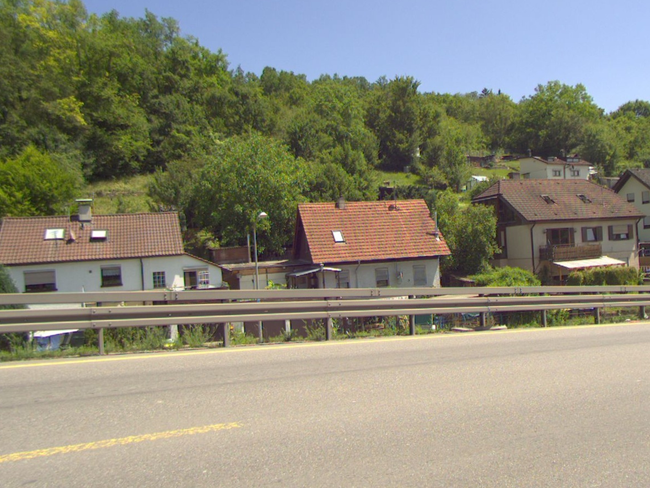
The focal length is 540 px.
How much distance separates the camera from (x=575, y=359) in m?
7.71

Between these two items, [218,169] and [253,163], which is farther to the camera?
[218,169]

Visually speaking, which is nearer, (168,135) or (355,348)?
(355,348)

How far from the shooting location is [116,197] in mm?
49636

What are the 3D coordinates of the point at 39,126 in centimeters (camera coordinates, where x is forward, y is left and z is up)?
(5653, 2878, 1135)

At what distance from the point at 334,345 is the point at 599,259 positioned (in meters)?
39.0

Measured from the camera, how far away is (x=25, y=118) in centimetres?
5806

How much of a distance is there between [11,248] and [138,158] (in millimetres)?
33090

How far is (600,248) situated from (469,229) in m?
12.9

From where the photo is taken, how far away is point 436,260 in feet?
148

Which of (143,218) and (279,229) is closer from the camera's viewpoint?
(143,218)

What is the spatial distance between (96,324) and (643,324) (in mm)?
11426

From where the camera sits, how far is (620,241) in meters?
46.2

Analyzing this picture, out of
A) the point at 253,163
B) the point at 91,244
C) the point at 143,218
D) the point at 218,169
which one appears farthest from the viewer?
the point at 218,169

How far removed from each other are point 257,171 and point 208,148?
54.7 ft

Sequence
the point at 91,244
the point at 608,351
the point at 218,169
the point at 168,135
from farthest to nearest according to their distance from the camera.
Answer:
1. the point at 168,135
2. the point at 218,169
3. the point at 91,244
4. the point at 608,351

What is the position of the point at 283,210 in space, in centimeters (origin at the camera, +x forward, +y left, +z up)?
(4584, 342, 273)

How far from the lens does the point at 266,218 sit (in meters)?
45.9

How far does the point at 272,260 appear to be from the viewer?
41493mm

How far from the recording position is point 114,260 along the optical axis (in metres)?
35.4

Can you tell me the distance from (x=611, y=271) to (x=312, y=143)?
3883cm

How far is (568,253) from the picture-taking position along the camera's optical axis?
4229cm

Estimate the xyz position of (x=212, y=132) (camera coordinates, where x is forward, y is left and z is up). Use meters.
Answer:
(61.56, 12.51, 11.94)
